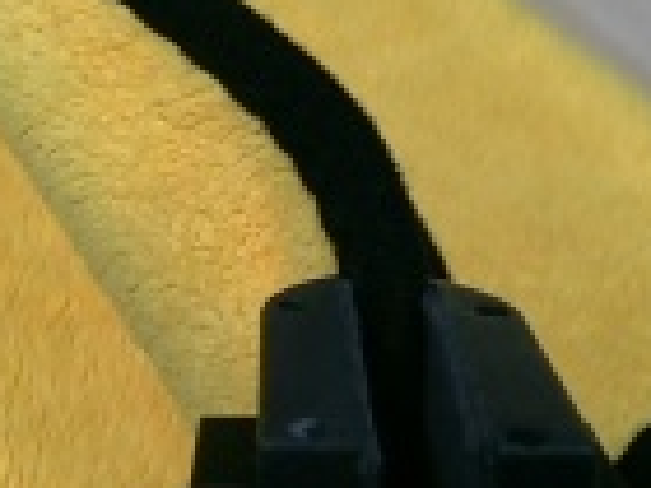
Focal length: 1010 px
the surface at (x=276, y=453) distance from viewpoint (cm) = 7.5
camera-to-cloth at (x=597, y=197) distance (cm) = 19.0
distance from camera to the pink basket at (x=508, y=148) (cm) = not in the image
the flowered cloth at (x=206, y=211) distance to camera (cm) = can't see any flowered cloth
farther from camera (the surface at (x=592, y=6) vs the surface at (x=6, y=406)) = surface at (x=592, y=6)
